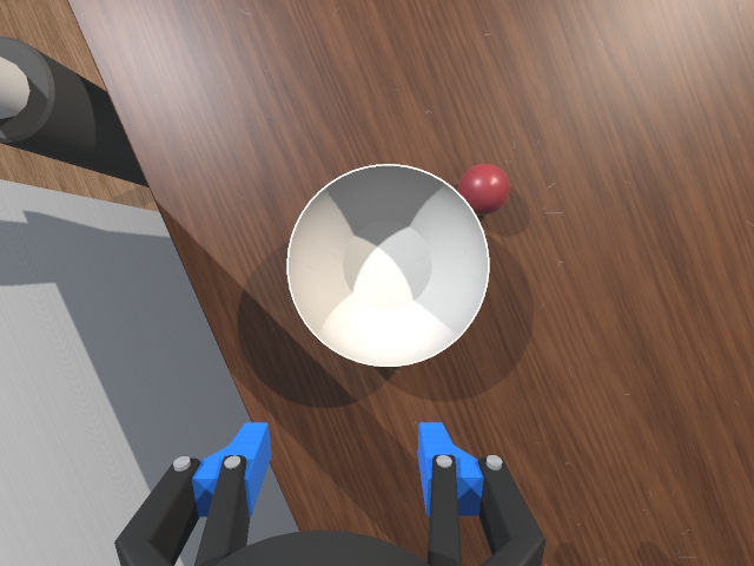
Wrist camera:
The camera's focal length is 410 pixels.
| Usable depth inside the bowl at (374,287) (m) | 0.059 |
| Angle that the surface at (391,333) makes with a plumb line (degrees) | 40 |
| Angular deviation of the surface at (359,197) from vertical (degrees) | 36 |
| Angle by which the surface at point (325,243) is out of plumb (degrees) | 41 |
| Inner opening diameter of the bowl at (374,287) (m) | 0.151 |
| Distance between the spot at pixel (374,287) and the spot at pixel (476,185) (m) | 0.123 |
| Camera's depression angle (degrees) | 86 |
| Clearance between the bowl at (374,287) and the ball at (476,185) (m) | 0.018 |
